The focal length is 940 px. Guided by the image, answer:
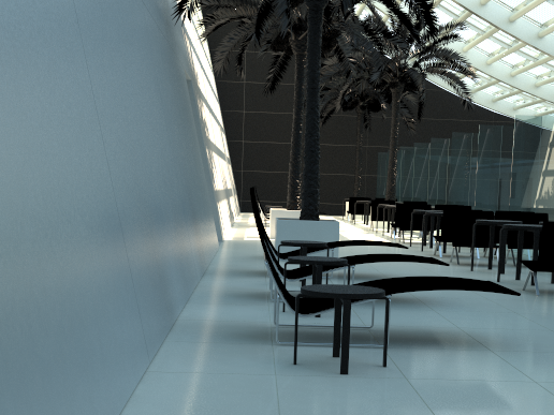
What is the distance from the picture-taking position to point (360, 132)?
36840 mm

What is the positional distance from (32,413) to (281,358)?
3.33m

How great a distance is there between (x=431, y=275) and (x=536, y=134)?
574 cm

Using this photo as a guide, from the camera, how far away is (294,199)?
21.1 meters

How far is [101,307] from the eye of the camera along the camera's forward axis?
4731 mm

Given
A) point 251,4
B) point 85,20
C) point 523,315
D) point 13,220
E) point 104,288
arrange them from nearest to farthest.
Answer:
point 13,220 → point 104,288 → point 85,20 → point 523,315 → point 251,4

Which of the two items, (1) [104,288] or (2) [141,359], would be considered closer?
(1) [104,288]

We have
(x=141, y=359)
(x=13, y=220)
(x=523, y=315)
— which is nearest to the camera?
(x=13, y=220)

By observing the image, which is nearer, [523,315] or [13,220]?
[13,220]

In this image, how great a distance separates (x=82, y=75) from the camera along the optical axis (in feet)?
18.5

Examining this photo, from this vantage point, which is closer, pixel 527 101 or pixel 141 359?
pixel 141 359

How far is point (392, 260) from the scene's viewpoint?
9.54 meters

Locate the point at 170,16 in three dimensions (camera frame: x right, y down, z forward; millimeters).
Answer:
(-1766, -3138, 15991)

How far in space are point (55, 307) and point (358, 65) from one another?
23441 mm

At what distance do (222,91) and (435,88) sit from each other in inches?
352

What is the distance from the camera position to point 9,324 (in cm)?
308

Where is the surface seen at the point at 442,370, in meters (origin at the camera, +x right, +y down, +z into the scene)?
(1.10, 1.08, 6.08)

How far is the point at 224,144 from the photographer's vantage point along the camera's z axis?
117 ft

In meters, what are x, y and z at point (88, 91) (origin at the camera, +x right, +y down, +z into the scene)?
(-1.13, -0.69, 5.76)

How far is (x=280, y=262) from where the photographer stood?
1451 cm

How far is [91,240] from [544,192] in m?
13.7

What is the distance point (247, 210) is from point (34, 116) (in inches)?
1411

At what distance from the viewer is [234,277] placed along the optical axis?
1189cm
